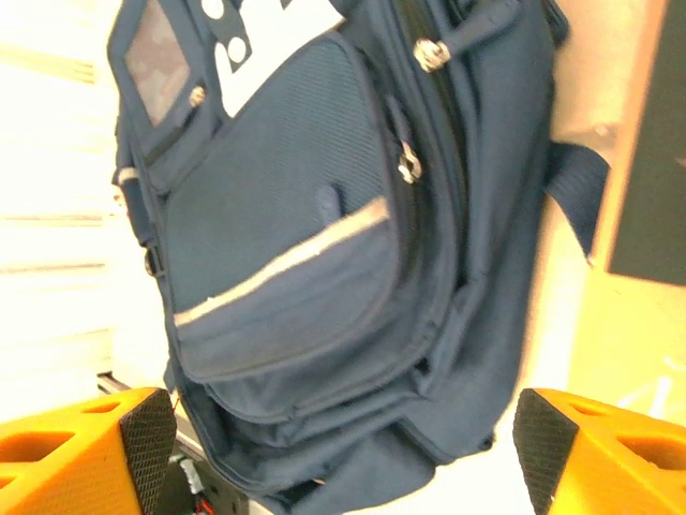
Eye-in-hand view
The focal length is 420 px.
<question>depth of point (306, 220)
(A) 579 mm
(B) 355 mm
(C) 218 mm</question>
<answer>C</answer>
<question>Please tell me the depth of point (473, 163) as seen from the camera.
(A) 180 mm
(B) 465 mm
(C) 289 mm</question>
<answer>A</answer>
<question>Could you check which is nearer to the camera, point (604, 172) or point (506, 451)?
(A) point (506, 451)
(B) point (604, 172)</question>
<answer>B</answer>
